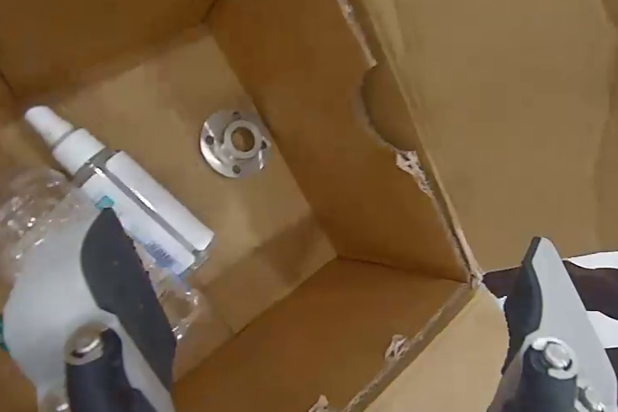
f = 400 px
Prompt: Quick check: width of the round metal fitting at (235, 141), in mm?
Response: 55

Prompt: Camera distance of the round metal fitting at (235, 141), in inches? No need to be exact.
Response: 13

